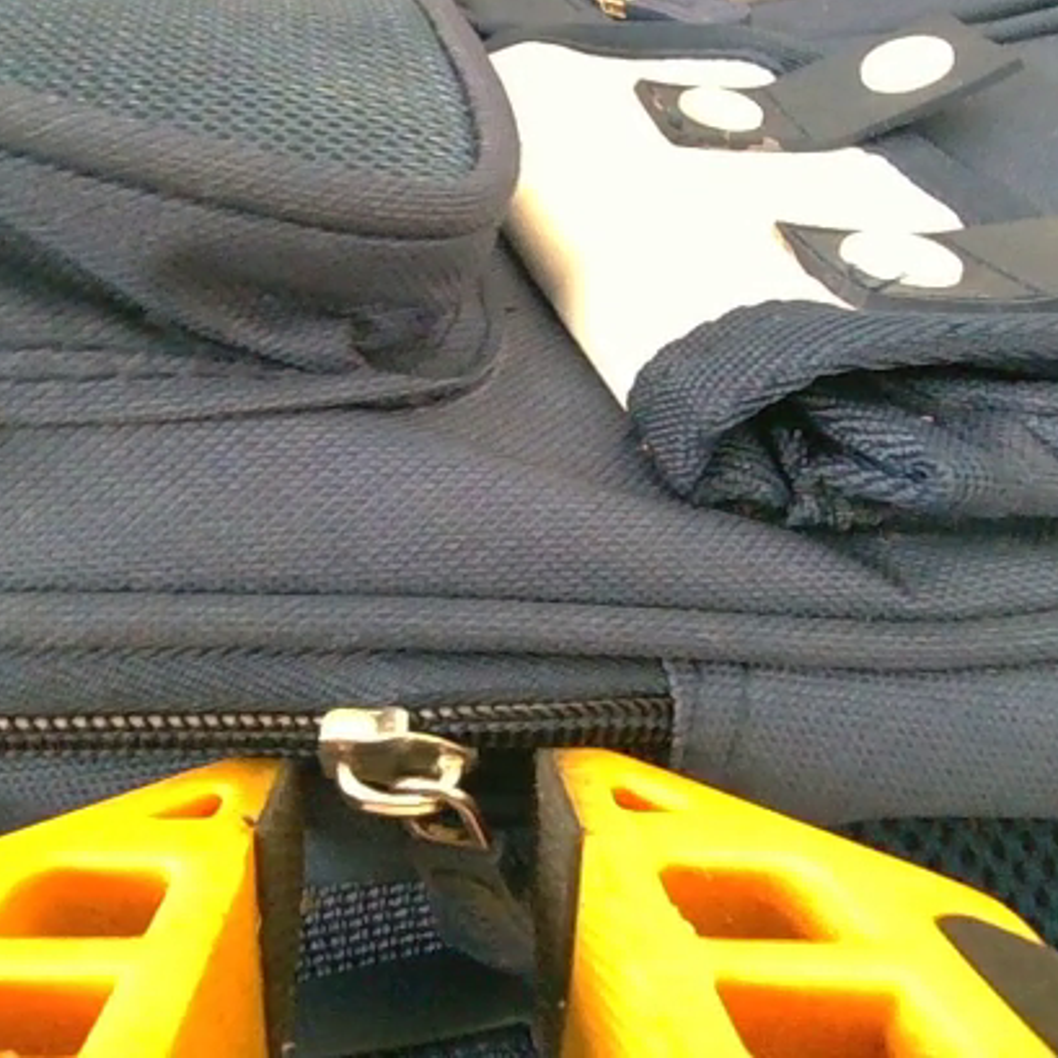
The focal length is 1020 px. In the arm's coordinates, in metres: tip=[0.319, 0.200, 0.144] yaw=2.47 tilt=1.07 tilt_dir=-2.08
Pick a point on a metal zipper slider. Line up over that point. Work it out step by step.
Metal zipper slider: pixel (389, 754)
Where the gripper would land: (420, 798)
Error right in the picture ≈ -0.001 m
Error up in the picture ≈ 0.001 m
Picture right, in the arm's axes = (cos(yaw), sin(yaw)) = (cos(2.47), sin(2.47)) = (-0.783, 0.622)
Picture up, in the arm's axes = (-sin(yaw), cos(yaw)) = (-0.622, -0.783)
Move = error right · picture right + error up · picture up = -0.001 · (-0.783, 0.622) + 0.001 · (-0.622, -0.783) = (0.000, -0.001) m
Target = tip + move = (0.319, 0.200) + (0.000, -0.001) = (0.319, 0.199) m
Length of the move = √(0.000² + (-0.001)²) = 0.001 m
Lined up before the move (within 0.02 m)? 0.001 < 0.02, so yes
